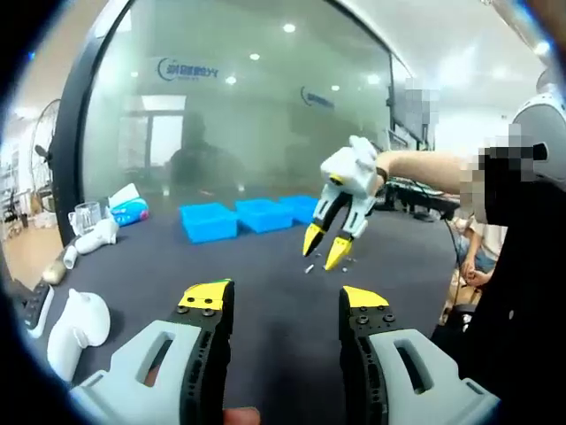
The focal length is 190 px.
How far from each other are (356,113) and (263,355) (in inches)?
49.03

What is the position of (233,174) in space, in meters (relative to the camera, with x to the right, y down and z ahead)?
(-0.209, -0.120, 0.692)

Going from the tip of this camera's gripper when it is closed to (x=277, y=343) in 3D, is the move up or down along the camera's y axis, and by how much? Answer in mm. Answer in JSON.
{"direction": "down", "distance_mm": 87}

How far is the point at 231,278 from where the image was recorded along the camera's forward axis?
262mm

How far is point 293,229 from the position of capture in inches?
19.79

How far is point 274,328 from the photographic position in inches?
6.78

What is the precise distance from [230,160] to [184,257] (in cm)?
45.5

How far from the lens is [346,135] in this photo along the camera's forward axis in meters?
1.01

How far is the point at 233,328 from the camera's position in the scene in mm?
166

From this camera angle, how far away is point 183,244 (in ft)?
1.16

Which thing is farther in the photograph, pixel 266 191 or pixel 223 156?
pixel 266 191

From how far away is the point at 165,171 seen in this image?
21.15 inches

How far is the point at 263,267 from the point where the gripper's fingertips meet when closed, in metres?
0.19

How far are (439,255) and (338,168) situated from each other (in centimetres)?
34.6

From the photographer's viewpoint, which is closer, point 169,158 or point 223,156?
point 169,158

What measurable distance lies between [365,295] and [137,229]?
548 millimetres

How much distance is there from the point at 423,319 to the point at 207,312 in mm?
249

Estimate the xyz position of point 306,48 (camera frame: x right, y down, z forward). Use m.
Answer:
(0.094, -0.832, 0.726)

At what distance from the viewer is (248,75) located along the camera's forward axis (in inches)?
24.34

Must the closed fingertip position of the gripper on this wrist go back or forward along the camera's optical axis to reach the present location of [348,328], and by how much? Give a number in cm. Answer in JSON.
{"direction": "back", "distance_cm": 5.8}

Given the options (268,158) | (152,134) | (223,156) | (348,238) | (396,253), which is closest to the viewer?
(348,238)

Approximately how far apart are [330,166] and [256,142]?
1.754ft

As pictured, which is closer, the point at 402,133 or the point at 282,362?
the point at 282,362

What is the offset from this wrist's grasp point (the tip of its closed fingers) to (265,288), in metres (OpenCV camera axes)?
(-0.030, 0.065, 0.122)

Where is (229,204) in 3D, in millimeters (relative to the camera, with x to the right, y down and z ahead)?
(-230, -8, 706)

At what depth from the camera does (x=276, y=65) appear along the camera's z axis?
67.2cm

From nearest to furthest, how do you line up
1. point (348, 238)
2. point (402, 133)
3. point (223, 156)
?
point (348, 238)
point (223, 156)
point (402, 133)
